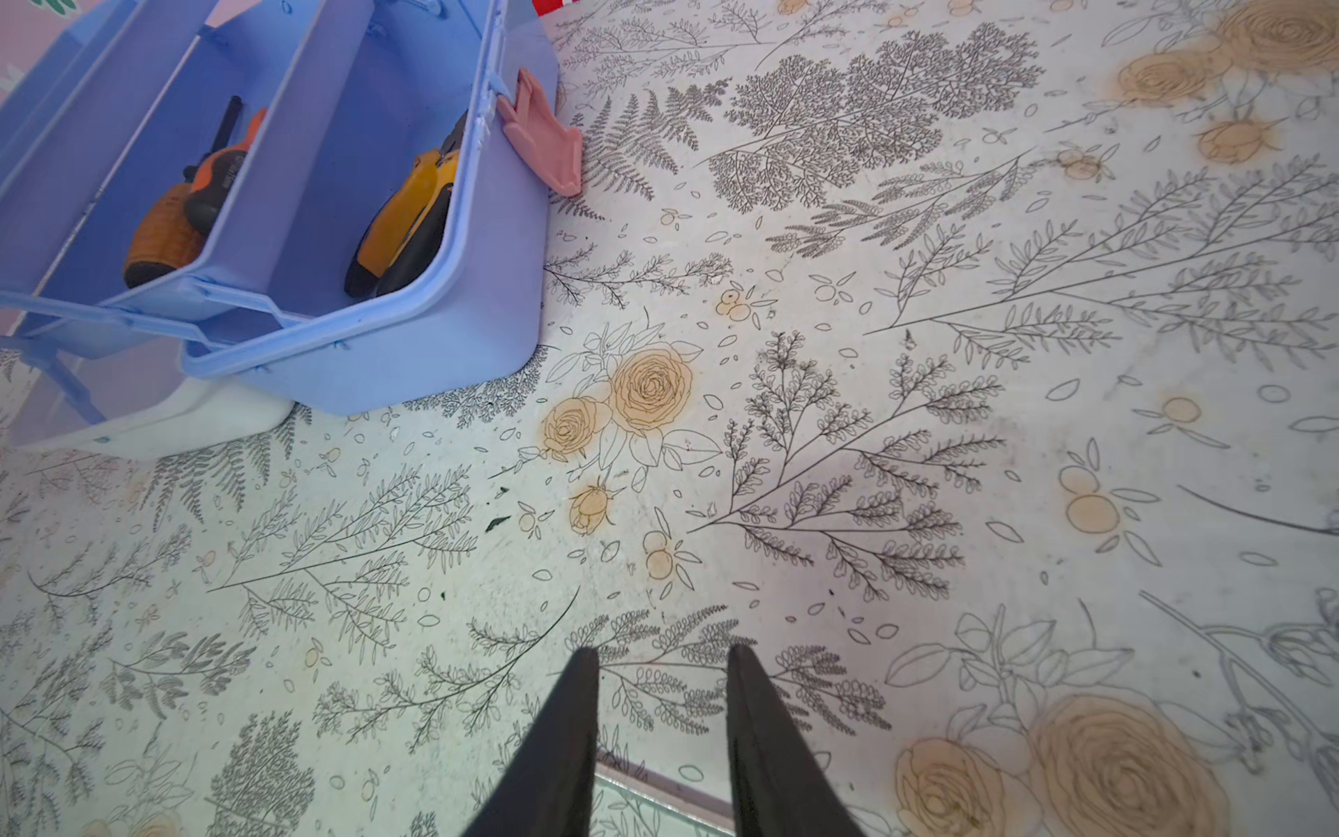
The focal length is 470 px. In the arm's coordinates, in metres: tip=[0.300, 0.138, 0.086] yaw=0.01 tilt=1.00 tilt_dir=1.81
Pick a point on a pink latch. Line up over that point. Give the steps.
Pink latch: at (542, 138)
Where the gripper would land: (729, 674)
Gap right in the picture ≈ -0.080 m
Gap up in the picture ≈ 0.251 m
Picture right, in the arm's axes = (cos(yaw), sin(yaw)) = (cos(0.01), sin(0.01)) = (1.000, 0.010)
Picture up, in the arm's axes = (-sin(yaw), cos(yaw)) = (-0.010, 1.000)
Move = gap right × picture right + gap up × picture up = -0.080 × (1.000, 0.010) + 0.251 × (-0.010, 1.000) = (-0.083, 0.250) m
Target = tip + move = (0.300, 0.138) + (-0.083, 0.250) = (0.217, 0.388) m
Length of the move = √((-0.083)² + 0.250²) = 0.263 m
Lined up to begin with (within 0.02 m)? 0.263 ≥ 0.02, so no
